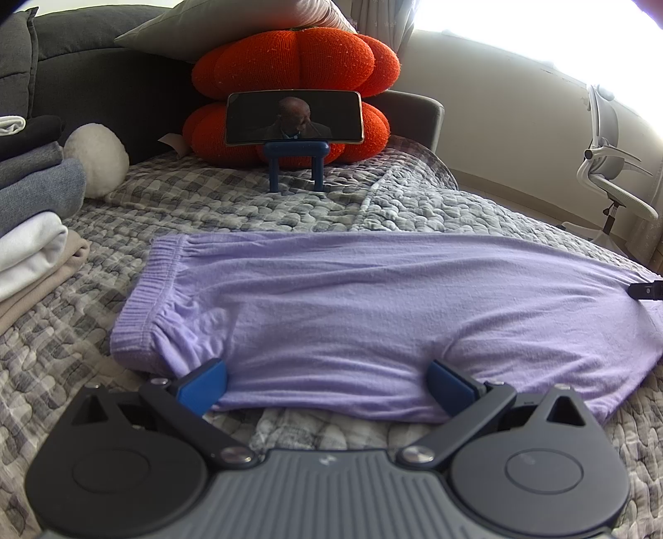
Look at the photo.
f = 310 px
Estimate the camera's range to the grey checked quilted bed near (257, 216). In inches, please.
~11.3 inches
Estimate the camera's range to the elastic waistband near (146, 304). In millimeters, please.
~153 millimeters
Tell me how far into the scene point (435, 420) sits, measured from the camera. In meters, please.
~0.123 meters
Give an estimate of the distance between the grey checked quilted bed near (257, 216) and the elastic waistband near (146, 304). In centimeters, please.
~15.9 centimeters
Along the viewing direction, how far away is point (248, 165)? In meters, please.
~0.400 meters
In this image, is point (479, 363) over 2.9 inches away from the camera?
Yes
